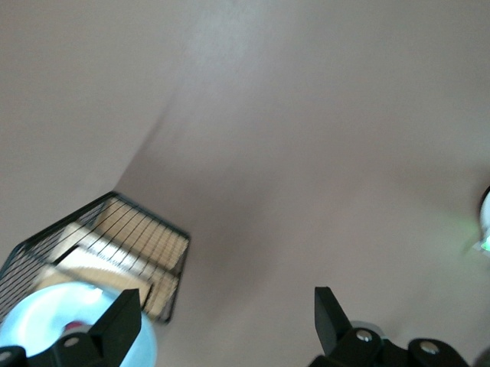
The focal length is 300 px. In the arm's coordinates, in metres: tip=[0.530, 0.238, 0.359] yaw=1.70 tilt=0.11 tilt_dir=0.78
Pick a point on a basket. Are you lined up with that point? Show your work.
Basket: at (115, 238)
Where the gripper would land: (224, 177)
Error right in the image ~ -0.142 m
Error up in the image ~ -0.051 m
Image right, in the arm's axes = (cos(yaw), sin(yaw)) = (cos(1.70), sin(1.70)) = (-0.129, 0.992)
Image up, in the arm's axes = (-sin(yaw), cos(yaw)) = (-0.992, -0.129)
Move = error right * image right + error up * image up = -0.142 * (-0.129, 0.992) + (-0.051) * (-0.992, -0.129) = (0.069, -0.134) m
Target = tip + move = (0.530, 0.238) + (0.069, -0.134) = (0.599, 0.104) m
Length of the move = sqrt(0.069**2 + (-0.134)**2) = 0.151 m
Lined up (within 0.02 m)? 0.151 >= 0.02, so no
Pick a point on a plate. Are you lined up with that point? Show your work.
Plate: at (38, 322)
Where the gripper would land: (224, 177)
Error right in the image ~ -0.235 m
Error up in the image ~ -0.147 m
Image right, in the arm's axes = (cos(yaw), sin(yaw)) = (cos(1.70), sin(1.70)) = (-0.129, 0.992)
Image up, in the arm's axes = (-sin(yaw), cos(yaw)) = (-0.992, -0.129)
Move = error right * image right + error up * image up = -0.235 * (-0.129, 0.992) + (-0.147) * (-0.992, -0.129) = (0.176, -0.214) m
Target = tip + move = (0.530, 0.238) + (0.176, -0.214) = (0.706, 0.024) m
Length of the move = sqrt(0.176**2 + (-0.214)**2) = 0.277 m
Lined up (within 0.02 m)? 0.277 >= 0.02, so no
